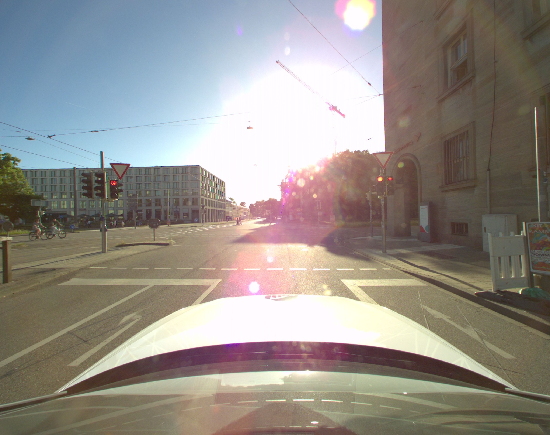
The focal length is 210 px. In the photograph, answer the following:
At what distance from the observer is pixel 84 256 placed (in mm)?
8118

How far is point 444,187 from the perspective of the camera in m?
9.25

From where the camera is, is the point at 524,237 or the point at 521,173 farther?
the point at 521,173

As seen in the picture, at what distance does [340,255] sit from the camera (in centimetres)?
844

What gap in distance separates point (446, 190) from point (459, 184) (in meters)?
0.73

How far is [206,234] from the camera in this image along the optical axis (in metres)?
19.3

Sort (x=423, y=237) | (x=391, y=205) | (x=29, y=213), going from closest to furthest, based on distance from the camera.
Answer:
(x=423, y=237)
(x=391, y=205)
(x=29, y=213)

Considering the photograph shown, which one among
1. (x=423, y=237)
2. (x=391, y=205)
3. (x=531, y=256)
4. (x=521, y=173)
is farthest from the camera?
(x=391, y=205)

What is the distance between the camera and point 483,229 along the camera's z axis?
7.23 metres

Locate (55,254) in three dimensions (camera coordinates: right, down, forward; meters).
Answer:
(-10.39, 1.75, 9.57)

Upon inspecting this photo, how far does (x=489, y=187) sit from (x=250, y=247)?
32.5 ft

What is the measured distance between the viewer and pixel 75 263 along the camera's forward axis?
22.8 feet

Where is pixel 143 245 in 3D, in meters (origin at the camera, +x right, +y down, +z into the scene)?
(-7.42, 1.58, 11.28)

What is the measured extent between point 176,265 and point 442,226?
11.3 meters

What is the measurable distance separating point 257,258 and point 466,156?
9.14 meters

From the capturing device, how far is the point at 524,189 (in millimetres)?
6255

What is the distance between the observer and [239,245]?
1163cm

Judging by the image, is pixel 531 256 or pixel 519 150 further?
pixel 519 150

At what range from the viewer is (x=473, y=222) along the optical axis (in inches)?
314

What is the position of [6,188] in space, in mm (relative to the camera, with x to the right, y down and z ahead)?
(-47646, -4792, 36010)

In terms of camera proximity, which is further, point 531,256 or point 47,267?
point 47,267

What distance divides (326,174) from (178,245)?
1410 inches

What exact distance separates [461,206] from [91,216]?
10540cm
